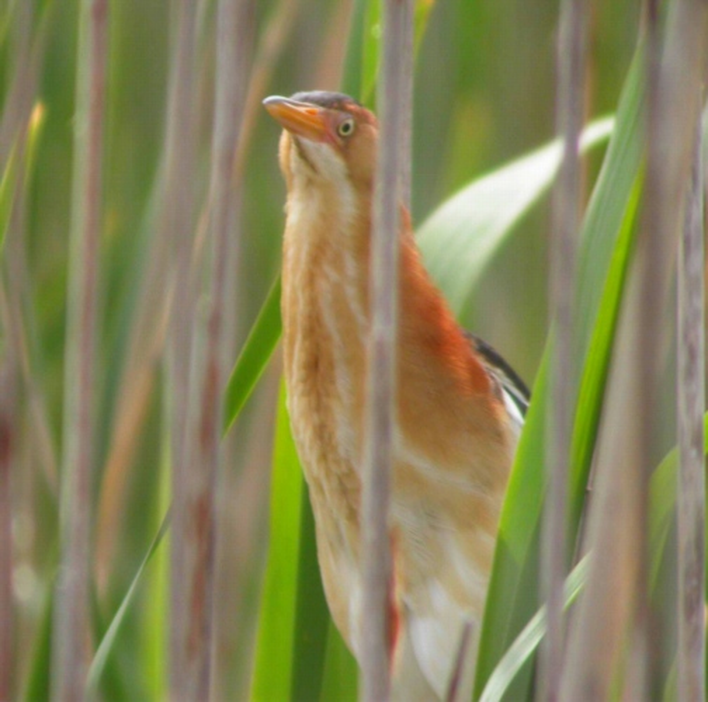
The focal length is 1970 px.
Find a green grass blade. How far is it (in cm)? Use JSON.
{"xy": [531, 444], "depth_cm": 83.4}
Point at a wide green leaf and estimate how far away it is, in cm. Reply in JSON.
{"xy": [489, 216], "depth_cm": 96.0}
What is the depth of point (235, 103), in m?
0.786
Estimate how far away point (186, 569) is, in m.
0.800
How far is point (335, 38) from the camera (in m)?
1.246
